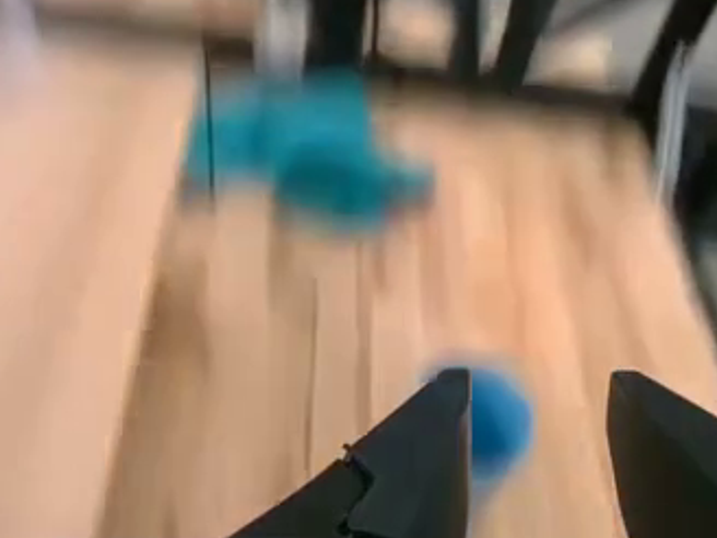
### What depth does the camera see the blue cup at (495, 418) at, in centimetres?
It's 42.0 cm away.

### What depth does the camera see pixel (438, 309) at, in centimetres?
It's 57.9 cm away.

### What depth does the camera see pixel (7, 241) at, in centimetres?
It's 38.6 cm away.

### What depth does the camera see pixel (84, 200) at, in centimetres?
It's 41.0 cm away.

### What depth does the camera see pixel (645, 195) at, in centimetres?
It's 70.1 cm away.

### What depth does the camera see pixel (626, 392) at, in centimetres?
It's 9.1 cm away.

